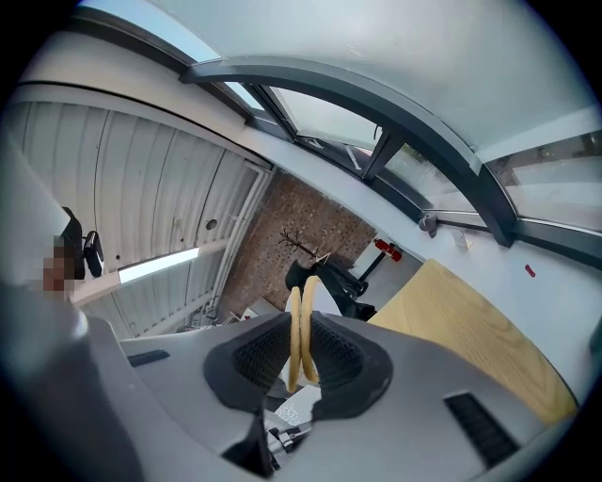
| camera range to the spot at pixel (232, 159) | 191.3 cm. |
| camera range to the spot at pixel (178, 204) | 153.1 cm. |
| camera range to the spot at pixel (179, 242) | 187.2 cm. |
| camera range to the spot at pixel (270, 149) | 138.3 cm. |
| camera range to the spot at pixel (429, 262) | 37.0 cm. |
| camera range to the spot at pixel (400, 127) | 33.3 cm. |
